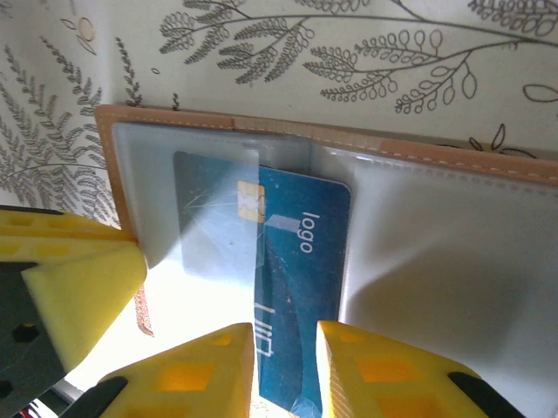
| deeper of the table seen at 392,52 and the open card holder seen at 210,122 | open card holder |
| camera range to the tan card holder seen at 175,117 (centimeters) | 10.6 |
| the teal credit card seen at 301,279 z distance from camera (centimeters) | 9.6 |
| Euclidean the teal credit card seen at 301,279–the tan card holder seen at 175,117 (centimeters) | 6.2 |
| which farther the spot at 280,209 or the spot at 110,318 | spot at 110,318 |
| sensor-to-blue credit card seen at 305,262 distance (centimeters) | 9.3 |
